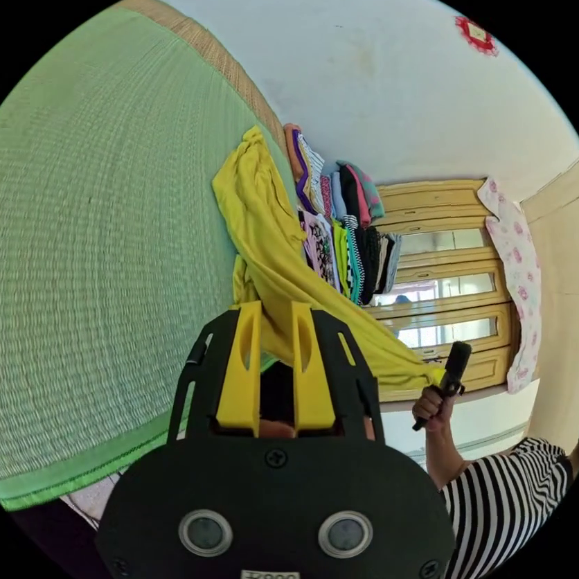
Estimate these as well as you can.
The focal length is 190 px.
Between the point at x=125, y=420 and the point at x=221, y=249, which is further from where the shot was taken?
(a) the point at x=125, y=420
(b) the point at x=221, y=249
Answer: b
Between the point at x=413, y=226 and the point at x=392, y=260, which is further from where the shot was taken?
(a) the point at x=392, y=260
(b) the point at x=413, y=226
Answer: b
Between the point at x=395, y=326 and the point at x=177, y=181, which is further from where the shot was taken?
(a) the point at x=395, y=326
(b) the point at x=177, y=181
Answer: a
How far apart, point to point, are the point at x=188, y=153 and the point at x=392, y=260?
(a) 161 cm
(b) 355 cm
(c) 239 cm
(d) 109 cm
Answer: a
How much distance separates the camera from the point at x=188, y=153?
(a) 32 cm
(b) 46 cm
(c) 16 cm
(d) 23 cm
Answer: a
Next, the distance between the point at x=395, y=326 and the point at x=125, y=420.
(a) 107 cm
(b) 230 cm
Answer: b
how far away is the point at x=177, y=181 from the point at x=413, y=226
(a) 413 cm
(b) 223 cm
Answer: b
